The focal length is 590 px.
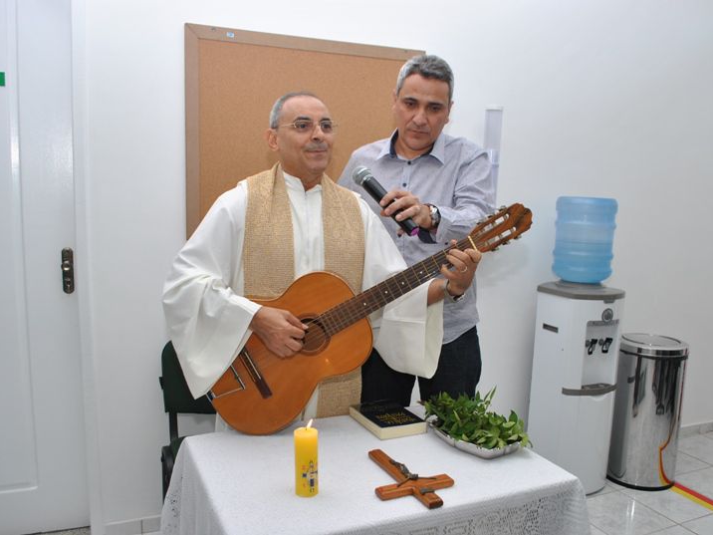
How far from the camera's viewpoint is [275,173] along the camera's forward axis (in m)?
1.90

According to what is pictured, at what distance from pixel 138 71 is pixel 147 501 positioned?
1.89 meters

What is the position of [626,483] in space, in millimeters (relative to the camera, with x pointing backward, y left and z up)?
(-3296, -1528, -1221)

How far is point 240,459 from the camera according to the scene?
1.53 m

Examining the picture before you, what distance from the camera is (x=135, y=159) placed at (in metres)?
2.47

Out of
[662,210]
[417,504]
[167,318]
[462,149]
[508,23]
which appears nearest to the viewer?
[417,504]

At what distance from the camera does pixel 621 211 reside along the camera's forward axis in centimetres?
360

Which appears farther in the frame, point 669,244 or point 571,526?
point 669,244

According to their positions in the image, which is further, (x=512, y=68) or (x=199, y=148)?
(x=512, y=68)

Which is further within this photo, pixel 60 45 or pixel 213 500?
pixel 60 45

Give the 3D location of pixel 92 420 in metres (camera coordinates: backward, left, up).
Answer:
(-2.55, 1.14, -0.66)

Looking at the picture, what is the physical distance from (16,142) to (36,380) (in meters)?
1.04

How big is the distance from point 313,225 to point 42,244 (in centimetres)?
142

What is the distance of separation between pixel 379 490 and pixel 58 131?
84.1 inches

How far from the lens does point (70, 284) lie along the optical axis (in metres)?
2.61

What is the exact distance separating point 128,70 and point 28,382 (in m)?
1.44

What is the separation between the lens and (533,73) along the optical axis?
318 centimetres

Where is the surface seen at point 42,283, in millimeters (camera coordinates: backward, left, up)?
(-2609, 1386, -70)

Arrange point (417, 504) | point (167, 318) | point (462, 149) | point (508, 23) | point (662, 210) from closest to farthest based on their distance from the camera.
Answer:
1. point (417, 504)
2. point (167, 318)
3. point (462, 149)
4. point (508, 23)
5. point (662, 210)

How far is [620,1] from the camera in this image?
3.35m

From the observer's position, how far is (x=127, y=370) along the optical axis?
8.47 ft

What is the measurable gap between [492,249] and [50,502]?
2.35 m

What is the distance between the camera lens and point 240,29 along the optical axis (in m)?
2.51
